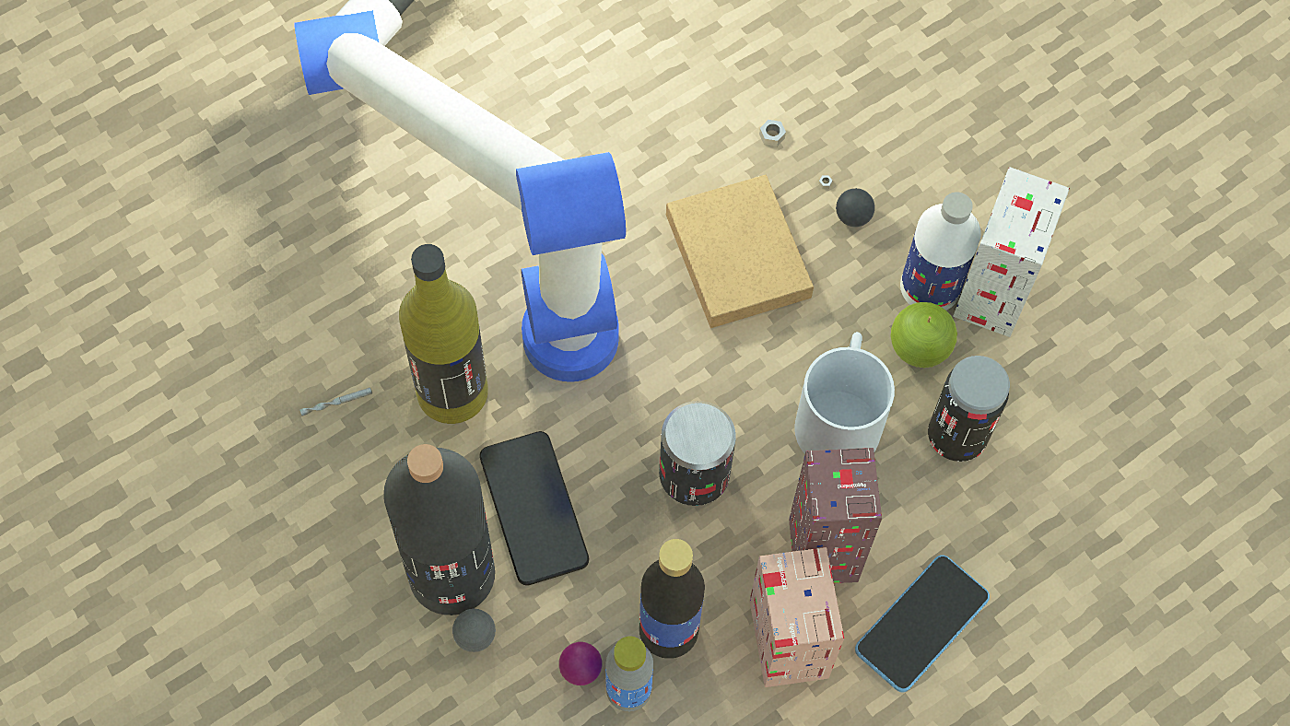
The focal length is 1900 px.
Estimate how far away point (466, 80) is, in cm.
218.2
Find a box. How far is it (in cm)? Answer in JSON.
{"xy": [838, 509], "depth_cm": 176.9}
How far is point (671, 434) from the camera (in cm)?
188.4
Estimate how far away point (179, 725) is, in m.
1.865
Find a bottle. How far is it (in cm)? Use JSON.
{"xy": [442, 341], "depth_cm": 182.9}
